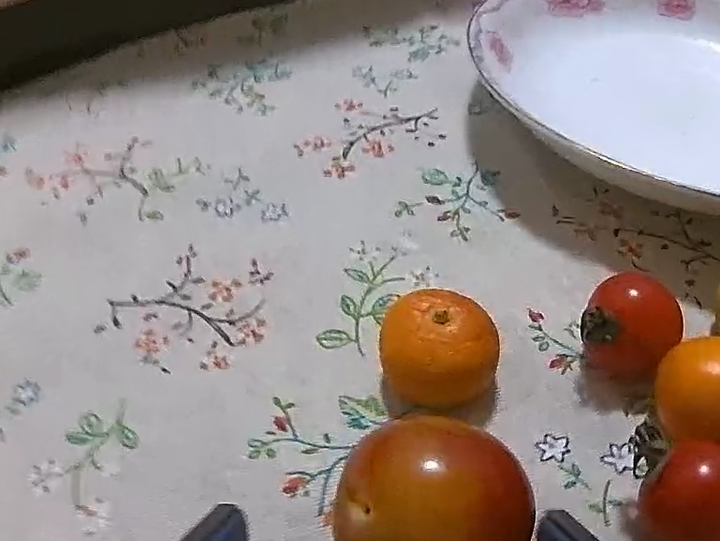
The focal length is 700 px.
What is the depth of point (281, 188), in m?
0.246
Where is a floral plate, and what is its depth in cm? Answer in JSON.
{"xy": [691, 94], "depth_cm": 26.7}
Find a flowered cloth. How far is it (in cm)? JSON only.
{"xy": [109, 323], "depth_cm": 20.8}
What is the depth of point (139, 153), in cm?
26.4
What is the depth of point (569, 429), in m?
0.181
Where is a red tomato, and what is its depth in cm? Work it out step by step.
Location: (634, 318)
Edge pixels: (610, 375), (653, 278)
Span in pixels = sqrt((653 - 610)**2 + (375 - 278)**2) = 106 px
Physical span ~ 2.8 cm
Depth = focal length * physical span / span in pixels = 700 * 2.8 / 106 = 18.5 cm
